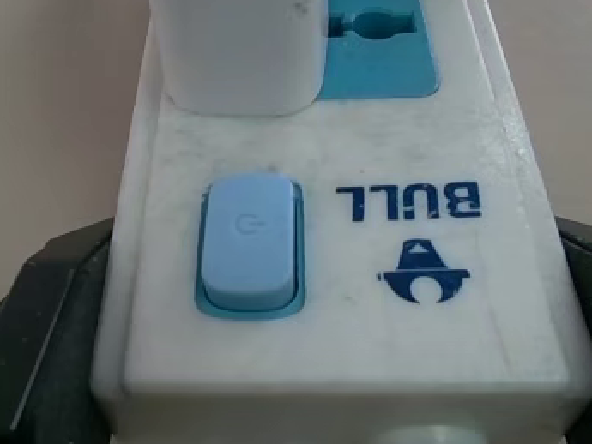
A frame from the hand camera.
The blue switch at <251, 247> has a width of 1.1 centimeters.
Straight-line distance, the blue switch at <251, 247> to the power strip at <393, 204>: 2.0 centimeters.
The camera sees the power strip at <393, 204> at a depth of 8.8 centimeters.
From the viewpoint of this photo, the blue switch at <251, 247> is 8.2 centimeters away.
